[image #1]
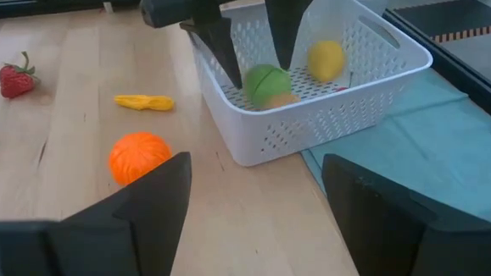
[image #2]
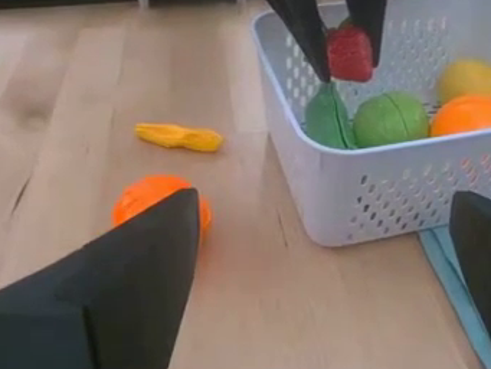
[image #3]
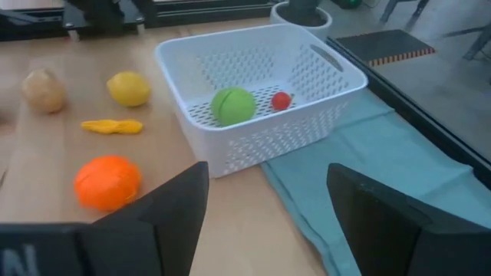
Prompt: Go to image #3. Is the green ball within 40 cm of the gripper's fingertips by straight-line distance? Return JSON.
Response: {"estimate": true}

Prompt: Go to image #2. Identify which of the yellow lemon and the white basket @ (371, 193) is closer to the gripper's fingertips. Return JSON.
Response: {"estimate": "white basket"}

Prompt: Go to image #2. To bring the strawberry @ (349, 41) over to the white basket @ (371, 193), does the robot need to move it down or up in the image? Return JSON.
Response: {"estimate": "down"}

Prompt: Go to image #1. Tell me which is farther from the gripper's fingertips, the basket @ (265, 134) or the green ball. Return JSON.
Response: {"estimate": "green ball"}

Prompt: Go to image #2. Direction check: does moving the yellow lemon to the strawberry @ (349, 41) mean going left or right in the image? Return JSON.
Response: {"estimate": "left"}

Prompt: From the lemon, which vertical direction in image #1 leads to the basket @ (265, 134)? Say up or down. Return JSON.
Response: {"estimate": "down"}

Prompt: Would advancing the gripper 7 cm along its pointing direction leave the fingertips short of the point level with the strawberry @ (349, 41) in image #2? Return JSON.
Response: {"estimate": true}

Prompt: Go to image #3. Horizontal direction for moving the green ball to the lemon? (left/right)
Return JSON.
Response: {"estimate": "left"}

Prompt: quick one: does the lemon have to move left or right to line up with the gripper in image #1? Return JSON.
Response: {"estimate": "left"}

